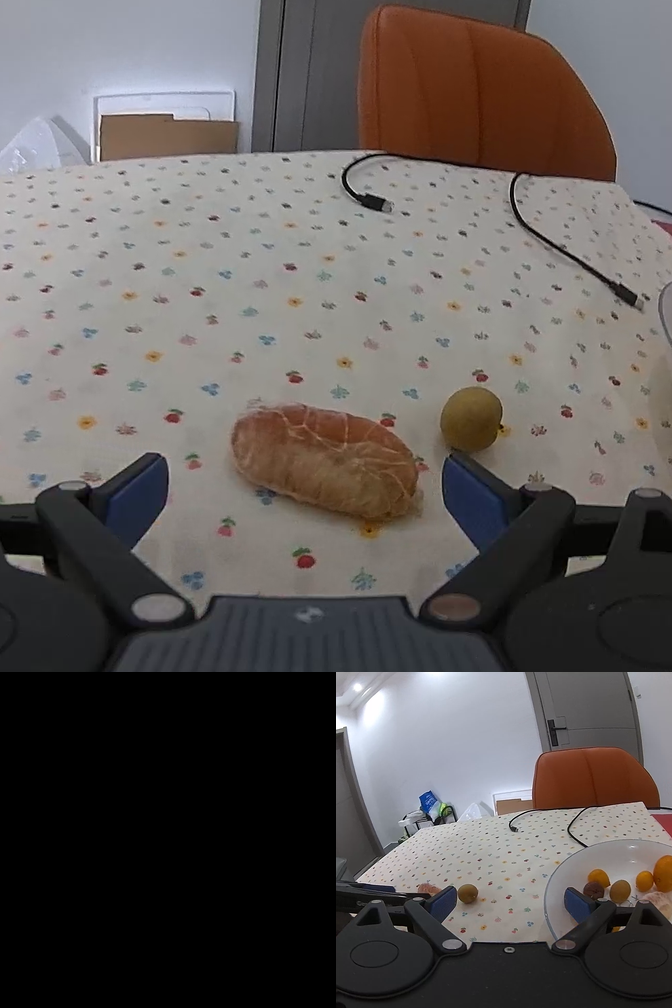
The 3D distance between the orange chair at pixel 476,91 and the small yellow-green fruit at pixel 471,427 comes to 57.5 centimetres.
The actual distance between the surface at 10,125 and the peeled citrus segment at pixel 325,461 is close to 177.2 centimetres.
Out of the peeled citrus segment at pixel 325,461 and the flowered tablecloth at pixel 177,309, closest to the camera is the peeled citrus segment.
Relative to the camera, the surface at 307,15 sits at a depth of 133.7 centimetres.
The surface at 652,193 is at a depth of 102.9 centimetres.
